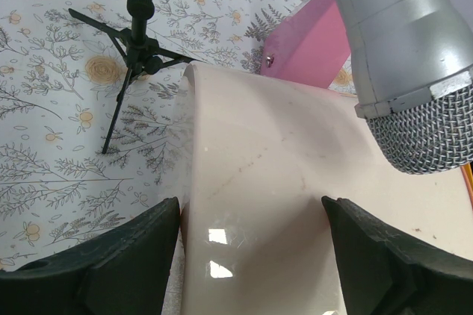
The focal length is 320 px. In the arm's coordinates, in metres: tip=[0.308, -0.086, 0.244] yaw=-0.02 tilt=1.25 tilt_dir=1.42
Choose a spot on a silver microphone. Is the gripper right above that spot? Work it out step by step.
Silver microphone: at (421, 66)
Spot straight below the gripper: (258, 205)
Offset right in the picture ~ 0.027 m
Offset up in the picture ~ 0.034 m
Picture right, in the arm's axes = (cos(yaw), sin(yaw)) = (cos(-0.02), sin(-0.02)) = (1.000, -0.020)
Picture up, in the arm's axes = (-sin(yaw), cos(yaw)) = (0.020, 1.000)
Move = offset right * picture right + offset up * picture up = 0.027 * (1.000, -0.020) + 0.034 * (0.020, 1.000) = (0.028, 0.033) m
Goal = tip + move = (0.308, -0.086) + (0.028, 0.033) = (0.336, -0.053) m
Length of the move = sqrt(0.028**2 + 0.033**2) = 0.043 m
Lined up (within 0.02 m)? 0.043 >= 0.02, so no
